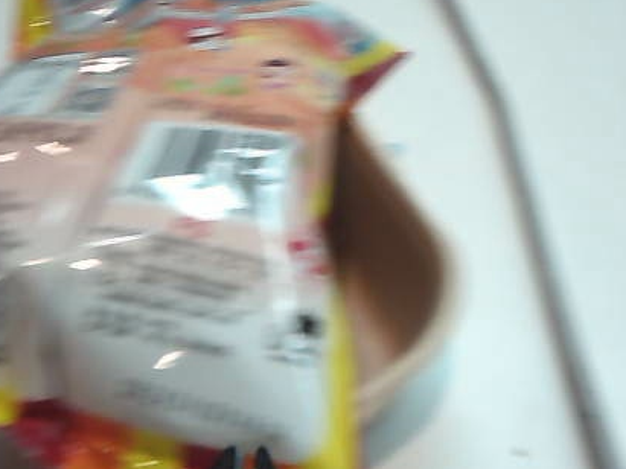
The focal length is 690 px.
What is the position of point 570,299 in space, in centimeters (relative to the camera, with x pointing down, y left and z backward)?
(2.2, -8.7, -23.6)

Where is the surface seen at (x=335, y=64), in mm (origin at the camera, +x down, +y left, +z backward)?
(-48, -6, -193)

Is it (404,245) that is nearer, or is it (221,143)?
(221,143)

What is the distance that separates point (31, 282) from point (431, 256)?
0.11 metres

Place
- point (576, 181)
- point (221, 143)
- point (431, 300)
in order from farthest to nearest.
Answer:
1. point (576, 181)
2. point (431, 300)
3. point (221, 143)

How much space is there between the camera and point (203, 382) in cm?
13.0

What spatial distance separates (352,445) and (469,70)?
247 millimetres

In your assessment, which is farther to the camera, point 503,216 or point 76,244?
point 503,216

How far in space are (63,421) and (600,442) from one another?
147mm

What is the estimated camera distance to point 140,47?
18.0 cm

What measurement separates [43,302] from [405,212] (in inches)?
4.47

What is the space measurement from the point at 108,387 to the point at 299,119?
0.237ft

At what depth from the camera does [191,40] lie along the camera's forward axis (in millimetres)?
183

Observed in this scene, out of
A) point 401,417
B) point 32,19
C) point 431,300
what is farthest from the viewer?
point 32,19

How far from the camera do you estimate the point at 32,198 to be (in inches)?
5.53

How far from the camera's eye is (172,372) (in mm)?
130

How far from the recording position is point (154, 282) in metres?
0.13

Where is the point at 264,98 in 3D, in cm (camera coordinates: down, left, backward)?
(-3.3, 1.2, -16.5)

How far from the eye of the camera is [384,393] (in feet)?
0.55

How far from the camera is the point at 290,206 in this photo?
14.8 cm

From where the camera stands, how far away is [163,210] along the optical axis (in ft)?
0.46

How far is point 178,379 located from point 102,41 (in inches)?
4.09
